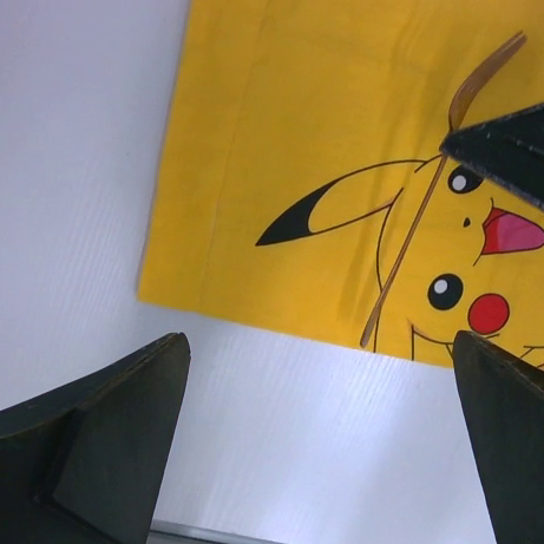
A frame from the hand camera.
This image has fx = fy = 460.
* **gripper lateral delta to the fork located at [405, 242] (meters):** 0.064 to the right
* **the fork located at [405, 242] ahead of fingertips along the tool axis (meters):** 0.164
